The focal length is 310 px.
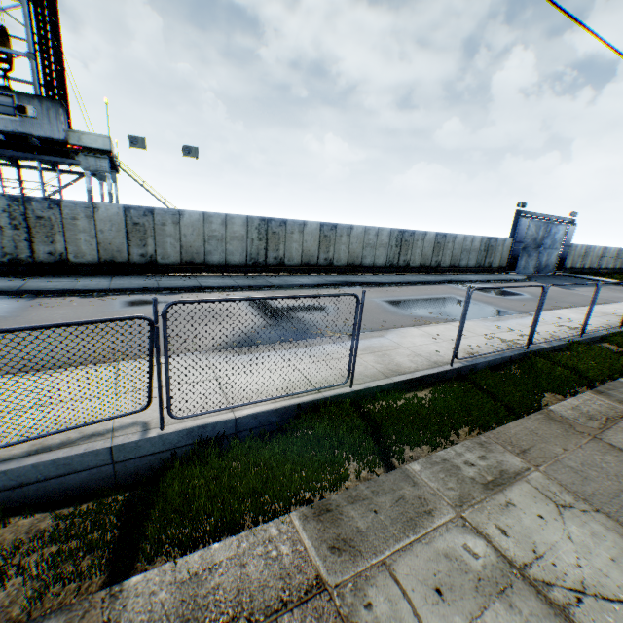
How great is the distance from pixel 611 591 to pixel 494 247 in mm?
31465

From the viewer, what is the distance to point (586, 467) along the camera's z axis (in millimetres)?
5074

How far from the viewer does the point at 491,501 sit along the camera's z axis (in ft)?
14.0

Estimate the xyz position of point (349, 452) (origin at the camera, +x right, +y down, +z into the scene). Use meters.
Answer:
(0.63, 2.30, 5.09)

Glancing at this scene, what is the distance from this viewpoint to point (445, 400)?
23.1 ft

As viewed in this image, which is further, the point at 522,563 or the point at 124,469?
the point at 124,469

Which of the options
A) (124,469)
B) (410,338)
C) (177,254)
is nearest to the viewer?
(124,469)

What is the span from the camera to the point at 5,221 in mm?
13219

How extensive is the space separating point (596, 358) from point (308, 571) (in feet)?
37.4

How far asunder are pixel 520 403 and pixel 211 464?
257 inches

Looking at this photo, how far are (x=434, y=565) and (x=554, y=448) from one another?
3.62 meters

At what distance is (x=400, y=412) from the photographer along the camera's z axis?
6309 millimetres

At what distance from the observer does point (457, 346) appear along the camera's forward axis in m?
8.29

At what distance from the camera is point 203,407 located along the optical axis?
5.32 m

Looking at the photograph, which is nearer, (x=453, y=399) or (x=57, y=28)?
(x=453, y=399)

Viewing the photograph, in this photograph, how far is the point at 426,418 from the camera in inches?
241

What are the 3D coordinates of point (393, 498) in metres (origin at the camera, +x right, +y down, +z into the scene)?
(1.10, 2.51, 4.17)

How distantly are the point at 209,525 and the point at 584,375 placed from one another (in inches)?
400

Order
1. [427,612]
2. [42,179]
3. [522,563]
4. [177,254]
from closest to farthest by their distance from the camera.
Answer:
[427,612] → [522,563] → [177,254] → [42,179]

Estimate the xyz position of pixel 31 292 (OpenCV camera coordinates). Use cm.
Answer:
(-1075, -73, 1197)

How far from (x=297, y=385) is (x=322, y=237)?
52.2 feet

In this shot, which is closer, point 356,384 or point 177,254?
point 356,384

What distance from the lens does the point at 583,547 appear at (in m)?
3.74
